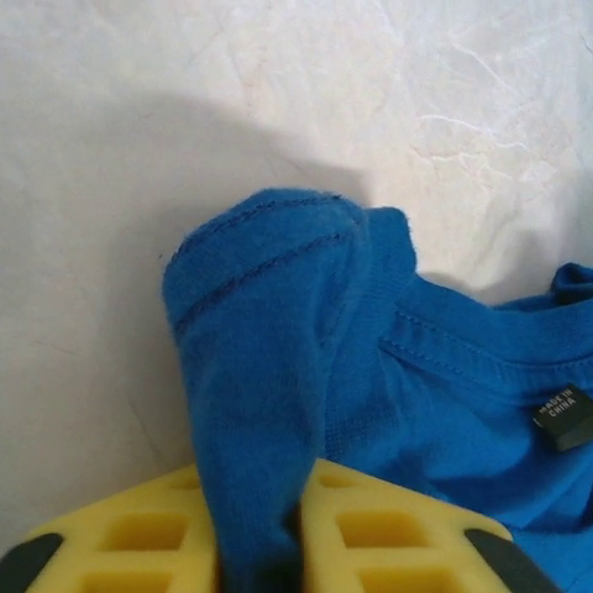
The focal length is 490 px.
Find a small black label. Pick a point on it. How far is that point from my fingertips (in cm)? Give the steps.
Where the fingertips would meet: at (261, 481), depth ~ 9.3 cm
Small black label: at (570, 416), depth ~ 12.4 cm
Forward = object depth - fingertip depth = 12.4 - 9.3 = 3.1 cm
Right of the fingertips ~ 8.0 cm
Down from the fingertips ~ -0.5 cm
Total distance = sqrt(forward**2 + right**2 + down**2) = sqrt(3.1**2 + 8.0**2 + (-0.5)**2) = 8.6 cm
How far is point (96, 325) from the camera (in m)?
0.08
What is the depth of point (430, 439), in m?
0.11
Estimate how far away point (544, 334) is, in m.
0.13
